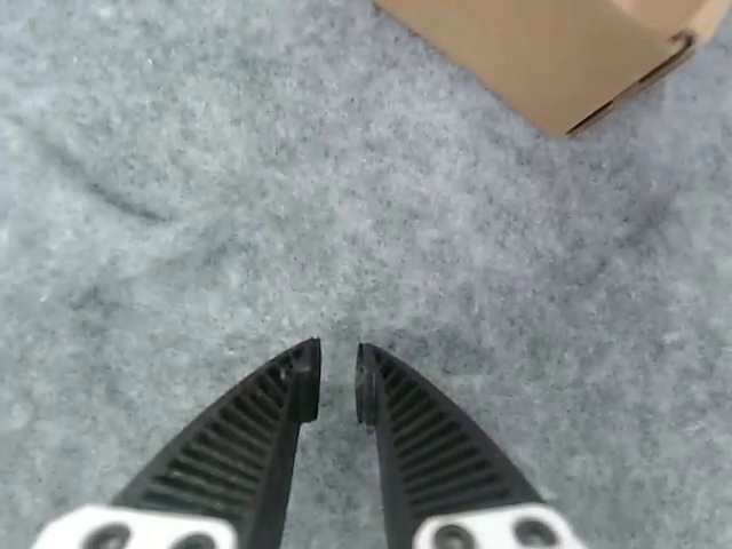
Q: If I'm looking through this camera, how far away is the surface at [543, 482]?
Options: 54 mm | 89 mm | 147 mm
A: 147 mm
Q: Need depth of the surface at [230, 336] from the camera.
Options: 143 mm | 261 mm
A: 143 mm
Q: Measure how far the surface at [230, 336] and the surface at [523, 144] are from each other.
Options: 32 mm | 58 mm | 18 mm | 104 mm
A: 104 mm
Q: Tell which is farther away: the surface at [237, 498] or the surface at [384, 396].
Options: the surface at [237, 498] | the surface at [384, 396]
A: the surface at [384, 396]
